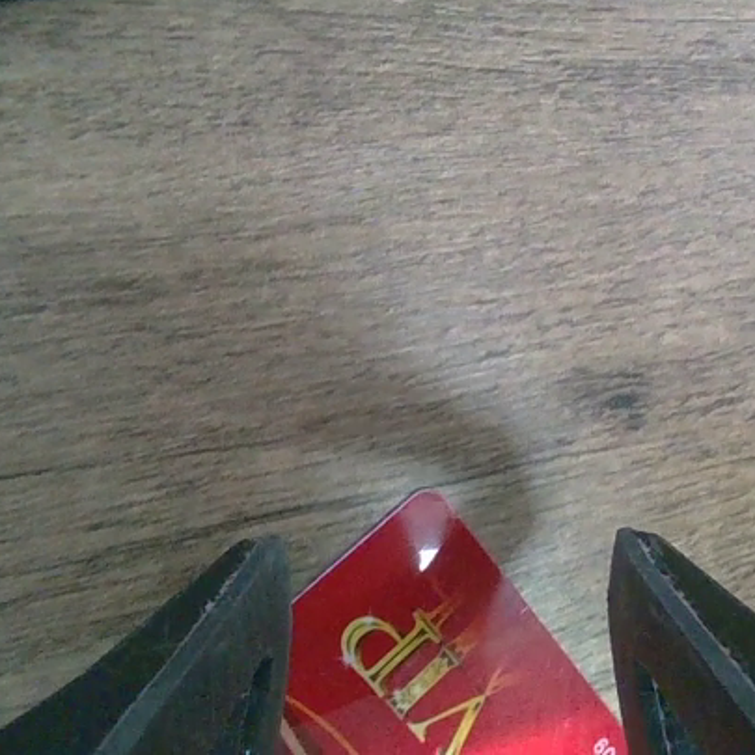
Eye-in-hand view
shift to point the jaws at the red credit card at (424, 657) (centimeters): left 0.4, down 1.8
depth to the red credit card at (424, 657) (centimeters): 10.5
